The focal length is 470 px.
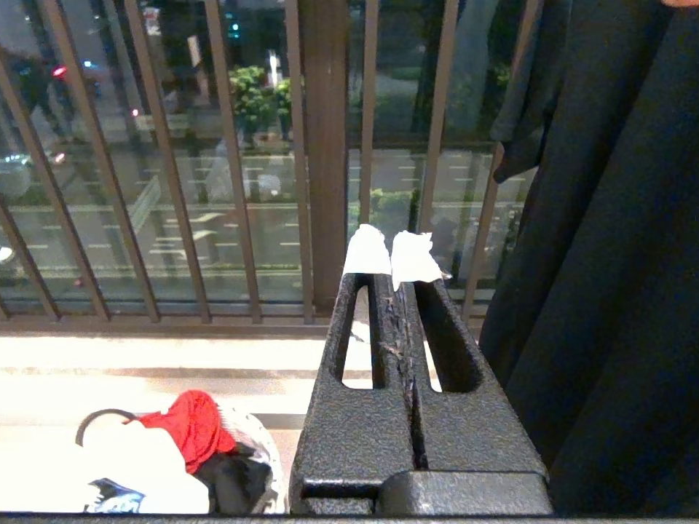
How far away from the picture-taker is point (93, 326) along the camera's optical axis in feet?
3.925

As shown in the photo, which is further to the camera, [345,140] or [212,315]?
[212,315]

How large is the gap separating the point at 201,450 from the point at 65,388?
0.623 meters

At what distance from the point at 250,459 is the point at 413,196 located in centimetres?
62.2

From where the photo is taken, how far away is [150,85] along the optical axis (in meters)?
0.833

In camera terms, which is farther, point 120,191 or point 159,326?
point 159,326

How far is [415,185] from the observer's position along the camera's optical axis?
0.968 meters

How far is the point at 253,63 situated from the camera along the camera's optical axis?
0.808m

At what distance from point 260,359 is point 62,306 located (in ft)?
1.780

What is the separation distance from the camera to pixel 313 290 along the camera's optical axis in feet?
3.708

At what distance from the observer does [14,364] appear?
1.141 metres

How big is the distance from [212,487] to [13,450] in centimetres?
76.2

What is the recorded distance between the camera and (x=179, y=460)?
83.2 cm

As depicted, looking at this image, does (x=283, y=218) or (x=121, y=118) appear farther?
(x=283, y=218)

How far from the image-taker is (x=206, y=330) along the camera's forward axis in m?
1.193

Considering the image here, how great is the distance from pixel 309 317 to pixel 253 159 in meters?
0.429

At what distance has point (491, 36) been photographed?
30.13 inches

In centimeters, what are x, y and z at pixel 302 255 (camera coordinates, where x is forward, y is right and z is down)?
(105.4, -10.5, -1.5)

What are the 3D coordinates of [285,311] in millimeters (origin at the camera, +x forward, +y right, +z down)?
(1209, -163, 128)

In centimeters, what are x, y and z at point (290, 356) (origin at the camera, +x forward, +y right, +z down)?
(116.5, -14.6, 23.4)

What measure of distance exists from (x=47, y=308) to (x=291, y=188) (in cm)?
72.4
